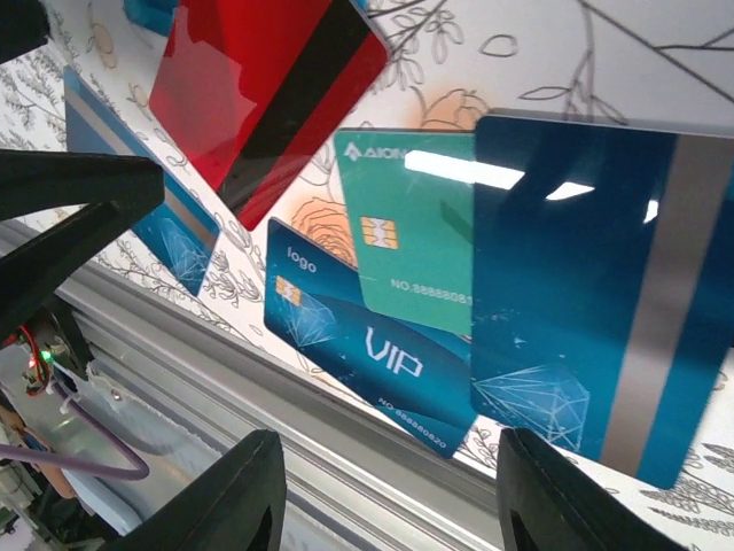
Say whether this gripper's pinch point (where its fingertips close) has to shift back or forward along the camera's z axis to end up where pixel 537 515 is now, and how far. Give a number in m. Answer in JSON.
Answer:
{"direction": "back", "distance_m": 0.024}

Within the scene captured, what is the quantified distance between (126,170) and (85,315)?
225mm

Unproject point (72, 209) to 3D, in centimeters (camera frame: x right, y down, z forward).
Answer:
(-15.0, -3.4, 25.7)

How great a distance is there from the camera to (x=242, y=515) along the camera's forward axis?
0.239ft

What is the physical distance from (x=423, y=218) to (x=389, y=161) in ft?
0.053

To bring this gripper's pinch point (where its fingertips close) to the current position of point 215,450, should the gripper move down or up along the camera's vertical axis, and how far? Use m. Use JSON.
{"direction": "down", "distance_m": 0.070}

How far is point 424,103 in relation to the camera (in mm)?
105

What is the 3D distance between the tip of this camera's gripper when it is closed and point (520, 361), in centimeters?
4.6

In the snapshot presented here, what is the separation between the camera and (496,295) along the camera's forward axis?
11.8 centimetres

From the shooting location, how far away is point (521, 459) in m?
0.078

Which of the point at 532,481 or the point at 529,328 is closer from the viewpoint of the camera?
the point at 532,481

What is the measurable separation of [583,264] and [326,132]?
69 millimetres

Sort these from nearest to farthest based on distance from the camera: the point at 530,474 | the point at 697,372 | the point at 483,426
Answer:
the point at 530,474 → the point at 697,372 → the point at 483,426

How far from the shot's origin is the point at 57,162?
0.393 ft

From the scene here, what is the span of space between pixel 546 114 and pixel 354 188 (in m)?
0.053

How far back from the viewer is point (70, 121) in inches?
8.06

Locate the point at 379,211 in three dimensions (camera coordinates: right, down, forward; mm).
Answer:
(3, -16, 128)

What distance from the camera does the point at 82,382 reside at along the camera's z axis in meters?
0.394

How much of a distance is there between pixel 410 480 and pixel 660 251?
0.440ft

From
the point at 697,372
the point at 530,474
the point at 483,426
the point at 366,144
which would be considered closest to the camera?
the point at 530,474

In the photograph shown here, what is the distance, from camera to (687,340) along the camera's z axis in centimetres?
9.5

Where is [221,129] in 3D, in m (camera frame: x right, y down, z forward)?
(-0.043, -0.044, 0.148)

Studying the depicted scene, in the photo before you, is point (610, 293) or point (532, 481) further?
point (610, 293)

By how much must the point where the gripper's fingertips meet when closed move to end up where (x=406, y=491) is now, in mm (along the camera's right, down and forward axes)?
(10, 49, 95)

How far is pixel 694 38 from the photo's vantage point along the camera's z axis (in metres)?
0.072

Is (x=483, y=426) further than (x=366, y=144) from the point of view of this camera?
Yes

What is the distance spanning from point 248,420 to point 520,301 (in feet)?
0.575
